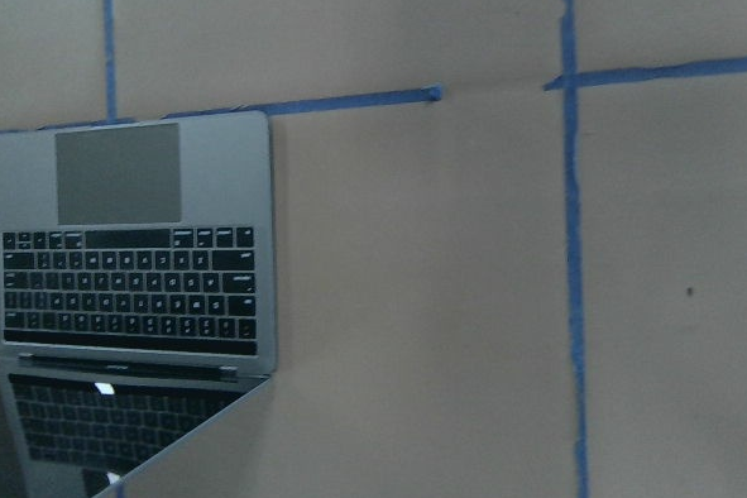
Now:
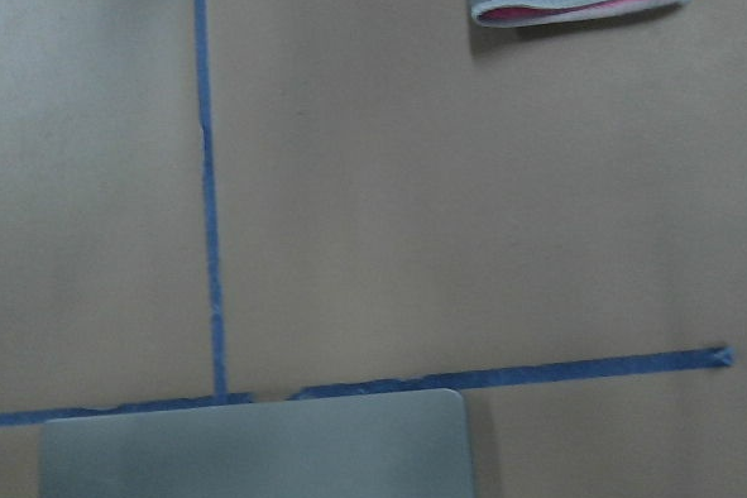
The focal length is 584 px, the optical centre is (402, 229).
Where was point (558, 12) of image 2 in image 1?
out of view
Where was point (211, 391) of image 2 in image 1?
[105, 116]
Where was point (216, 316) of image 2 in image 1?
[111, 61]
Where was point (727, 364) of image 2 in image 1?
[438, 98]
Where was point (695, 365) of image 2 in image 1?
[418, 99]
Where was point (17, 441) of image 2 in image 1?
out of view
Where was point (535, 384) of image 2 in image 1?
[317, 111]
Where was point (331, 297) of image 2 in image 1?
[190, 48]
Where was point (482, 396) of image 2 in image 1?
[282, 119]
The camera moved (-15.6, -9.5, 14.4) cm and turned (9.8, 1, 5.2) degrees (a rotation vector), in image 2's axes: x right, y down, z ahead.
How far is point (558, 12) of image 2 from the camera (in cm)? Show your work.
Match in image 1: out of view, so can't triangulate
Depth ≈ 34.4 cm
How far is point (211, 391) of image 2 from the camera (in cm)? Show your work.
Match in image 1: (105, 116)
Lens distortion: small
Without the rotation = (105, 116) rotated by (-9.8, -1, -5.2) degrees = (92, 244)
Shift in y = 244 − 391 = -147 px
Pixels from centre = 244 − 229 = 15 px
Depth = (focal length × move down − pixels from centre × move ahead) ÷ shift = (584 × (-9.5) − 15 × 14.4) ÷ (-147) = (-5548 − 216) ÷ (-147) = -5764 ÷ (-147) = 39.2 cm
